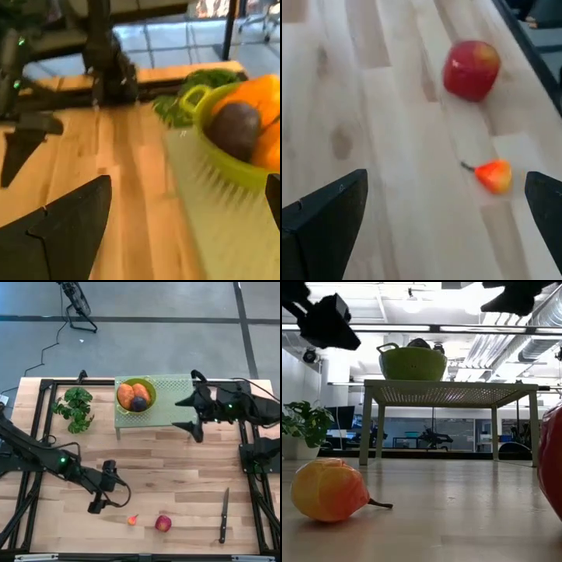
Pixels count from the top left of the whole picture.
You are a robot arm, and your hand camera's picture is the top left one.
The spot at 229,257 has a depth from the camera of 22.0 cm.
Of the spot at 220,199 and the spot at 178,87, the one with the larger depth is the spot at 178,87.
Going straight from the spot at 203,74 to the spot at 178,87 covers 15.0 cm.
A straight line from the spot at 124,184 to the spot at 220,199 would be 25.3 cm long.
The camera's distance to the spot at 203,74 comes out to 55.0 cm.
